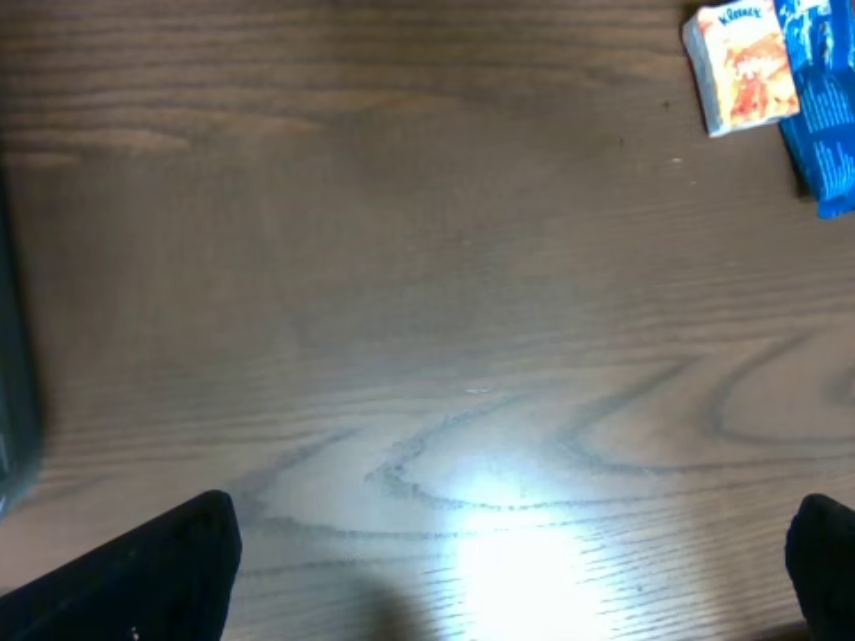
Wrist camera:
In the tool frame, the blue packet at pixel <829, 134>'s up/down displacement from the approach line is two centimetres up.
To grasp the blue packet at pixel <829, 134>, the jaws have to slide right.
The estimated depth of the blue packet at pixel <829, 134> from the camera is thirty-six centimetres.
